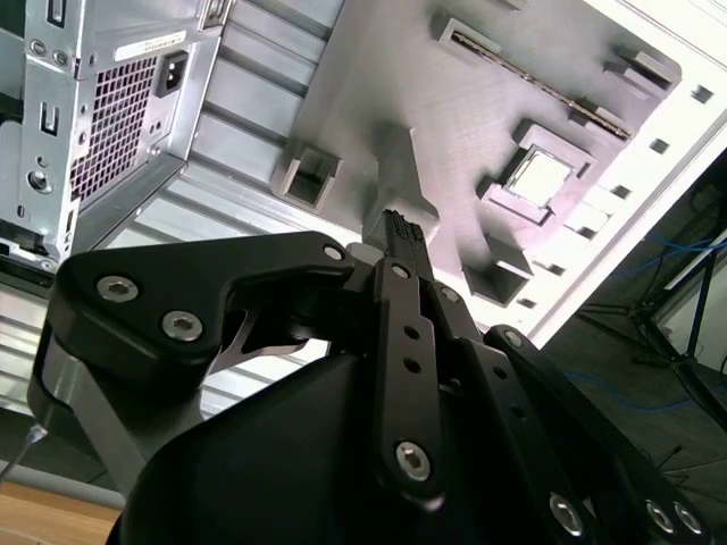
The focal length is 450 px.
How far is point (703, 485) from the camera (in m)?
1.945
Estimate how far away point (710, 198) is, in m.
1.215
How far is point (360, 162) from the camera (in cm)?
33.3
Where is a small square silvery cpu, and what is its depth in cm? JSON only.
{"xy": [541, 175], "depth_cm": 31.9}
